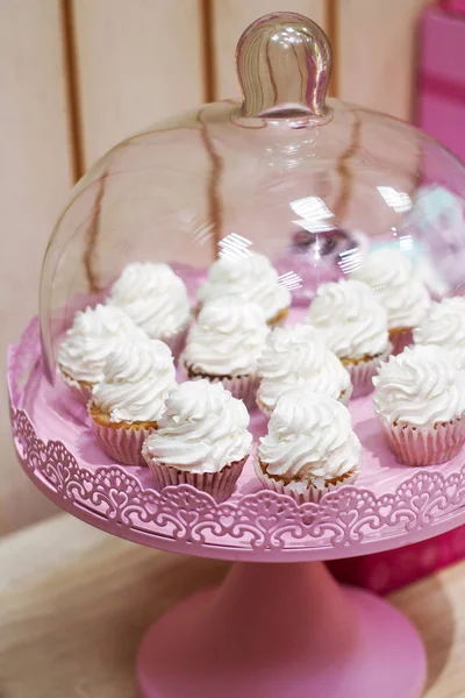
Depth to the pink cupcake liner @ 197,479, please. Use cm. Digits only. 86.6
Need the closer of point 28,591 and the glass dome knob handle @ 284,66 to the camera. glass dome knob handle @ 284,66
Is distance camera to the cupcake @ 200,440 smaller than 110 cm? yes
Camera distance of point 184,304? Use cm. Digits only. 102.4
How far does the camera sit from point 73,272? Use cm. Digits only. 102.9
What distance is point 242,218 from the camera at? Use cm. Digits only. 98.4
